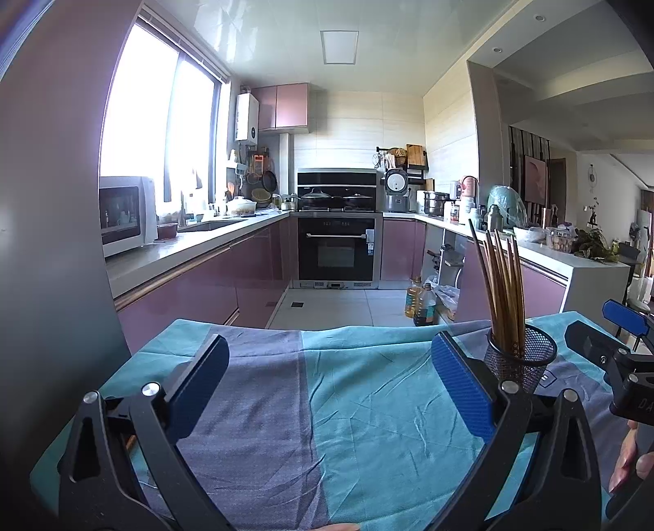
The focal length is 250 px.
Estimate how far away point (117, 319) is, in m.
0.32
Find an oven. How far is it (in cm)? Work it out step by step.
Location: (339, 246)
Edges: (298, 249), (380, 251)
Span in pixels = √((380 - 298)² + (251 - 249)²) = 82 px
Actual span ≈ 78.3 cm
Distance = focal length · actual span / span in pixels = 250 · 78.3 / 82 = 238.7 cm
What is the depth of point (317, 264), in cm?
243.2
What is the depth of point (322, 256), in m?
2.41
